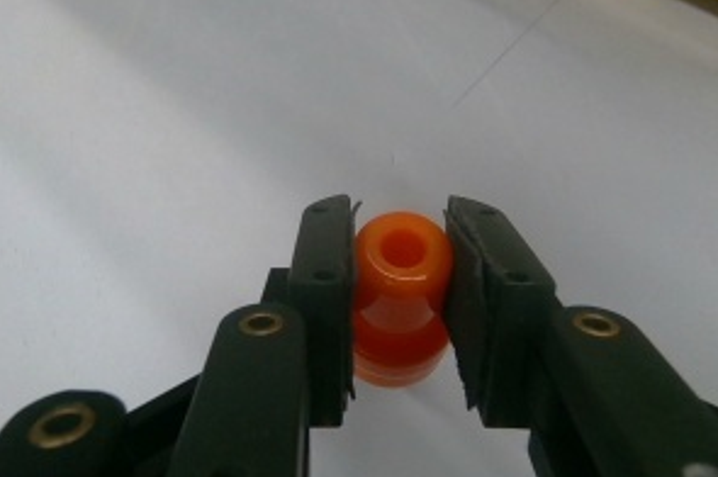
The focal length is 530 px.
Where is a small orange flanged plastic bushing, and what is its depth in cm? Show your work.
Position in the image: (402, 247)
Edges: (399, 386), (405, 213)
Size in the image = sqrt((405 - 399)^2 + (386 - 213)^2) = 173 px
Real size: about 3.6 cm
Depth = focal length * real size / size in the image = 530 * 3.6 / 173 = 11.0 cm
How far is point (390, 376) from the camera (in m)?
0.106
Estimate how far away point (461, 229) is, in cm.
9.8
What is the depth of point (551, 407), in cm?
7.1
